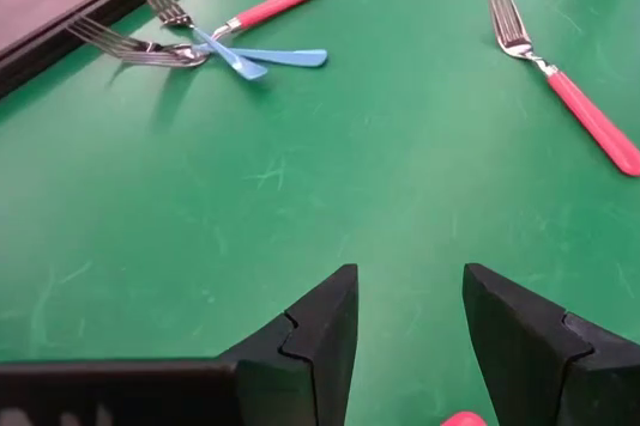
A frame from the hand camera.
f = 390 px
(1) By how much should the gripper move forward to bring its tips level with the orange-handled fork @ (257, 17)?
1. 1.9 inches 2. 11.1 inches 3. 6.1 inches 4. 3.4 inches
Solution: 2
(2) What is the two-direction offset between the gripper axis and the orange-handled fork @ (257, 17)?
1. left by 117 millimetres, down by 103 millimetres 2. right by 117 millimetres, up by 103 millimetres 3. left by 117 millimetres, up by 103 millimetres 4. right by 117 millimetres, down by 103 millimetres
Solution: 3
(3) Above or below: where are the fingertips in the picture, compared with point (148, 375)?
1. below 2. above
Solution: 2
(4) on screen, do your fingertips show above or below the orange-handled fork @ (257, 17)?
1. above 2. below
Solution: 2
